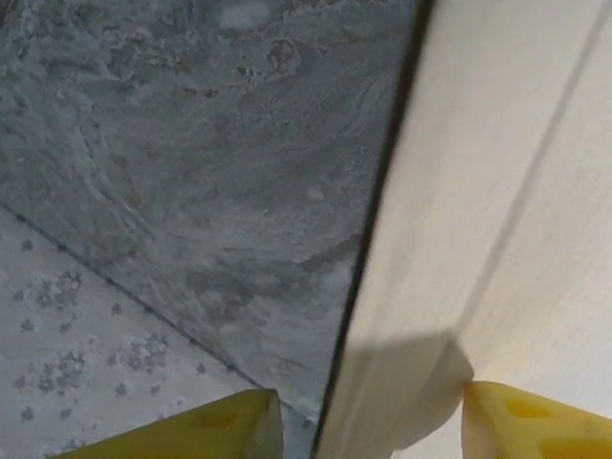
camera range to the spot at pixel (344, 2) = 23 cm
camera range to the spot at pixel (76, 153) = 46 cm
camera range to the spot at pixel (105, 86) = 37 cm
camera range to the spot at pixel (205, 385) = 68 cm
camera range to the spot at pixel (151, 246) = 52 cm
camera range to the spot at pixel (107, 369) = 65 cm
